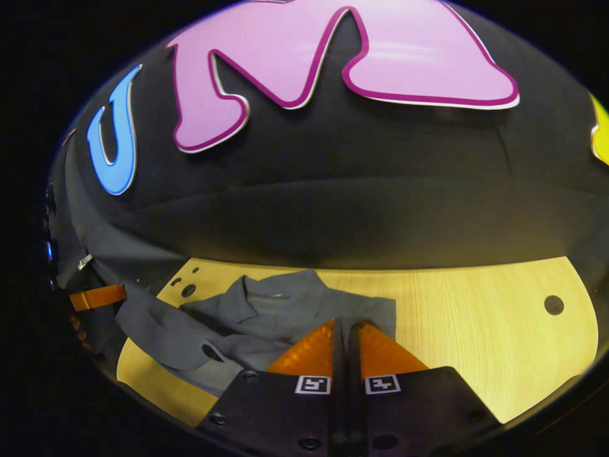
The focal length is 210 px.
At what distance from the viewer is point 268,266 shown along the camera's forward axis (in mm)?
474

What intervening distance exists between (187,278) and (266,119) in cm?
58.5

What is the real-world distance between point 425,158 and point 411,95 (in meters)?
0.07

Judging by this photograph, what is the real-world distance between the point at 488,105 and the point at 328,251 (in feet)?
1.03

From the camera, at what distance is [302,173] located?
203 mm

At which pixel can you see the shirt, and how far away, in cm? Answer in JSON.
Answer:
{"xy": [272, 308], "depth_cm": 35.2}

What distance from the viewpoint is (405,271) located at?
34.5cm

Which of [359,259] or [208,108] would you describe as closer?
[208,108]

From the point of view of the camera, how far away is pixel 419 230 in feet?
0.76

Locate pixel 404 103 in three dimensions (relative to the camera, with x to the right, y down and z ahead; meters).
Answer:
(0.070, -0.111, 0.114)

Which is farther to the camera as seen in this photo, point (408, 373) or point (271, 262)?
point (271, 262)

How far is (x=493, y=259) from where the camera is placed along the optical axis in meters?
0.25

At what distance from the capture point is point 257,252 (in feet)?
1.31

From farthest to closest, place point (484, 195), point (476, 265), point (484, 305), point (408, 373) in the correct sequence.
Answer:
1. point (476, 265)
2. point (484, 305)
3. point (484, 195)
4. point (408, 373)

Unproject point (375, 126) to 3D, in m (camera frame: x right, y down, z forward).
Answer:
(0.054, -0.097, 0.141)

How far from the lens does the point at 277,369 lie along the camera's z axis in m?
0.08

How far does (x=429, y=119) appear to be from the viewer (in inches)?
4.66

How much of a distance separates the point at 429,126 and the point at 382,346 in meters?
0.18
